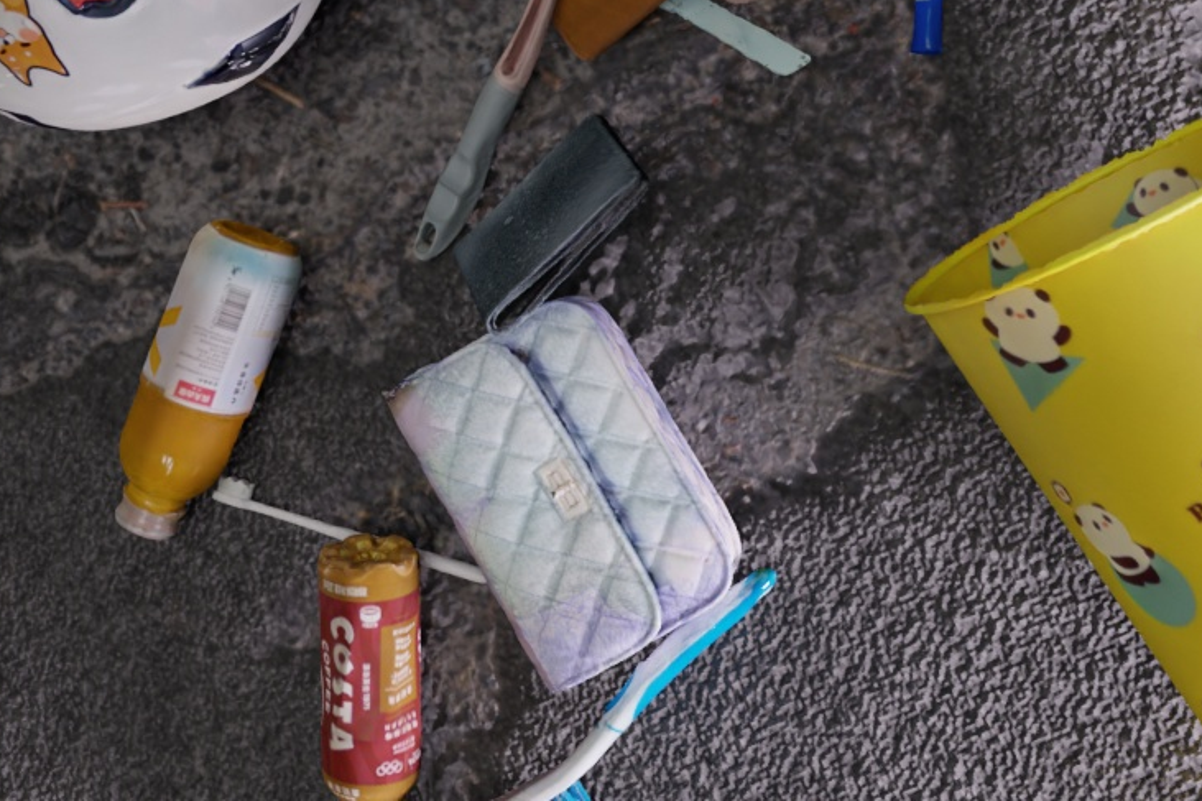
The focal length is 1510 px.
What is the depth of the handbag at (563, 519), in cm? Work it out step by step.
Opposite edges: (483, 336), (658, 639)
True size ≈ 19.4 cm
Size in the image = √((658 − 483)² + (639 − 336)²) = 350 px
Distance from the camera = focal length × true size ÷ size in the image = 1510 × 19.4 ÷ 350 = 83.7 cm
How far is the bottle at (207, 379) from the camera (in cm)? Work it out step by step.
Opposite edges: (258, 228), (141, 537)
True size ≈ 19.5 cm
Size in the image = √((258 − 141)² + (537 − 228)²) = 330 px
Distance from the camera = focal length × true size ÷ size in the image = 1510 × 19.5 ÷ 330 = 89.2 cm
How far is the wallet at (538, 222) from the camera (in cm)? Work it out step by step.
Opposite edges: (472, 301), (627, 149)
True size ≈ 12.0 cm
Size in the image = √((627 − 472)² + (301 − 149)²) = 217 px
Distance from the camera = focal length × true size ÷ size in the image = 1510 × 12.0 ÷ 217 = 83.5 cm
